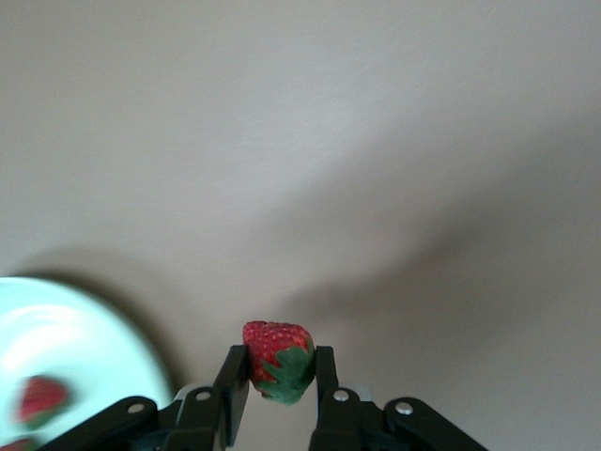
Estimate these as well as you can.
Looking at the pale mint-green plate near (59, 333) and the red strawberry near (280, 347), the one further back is the pale mint-green plate.
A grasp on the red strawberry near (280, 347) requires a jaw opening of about 0.025m.
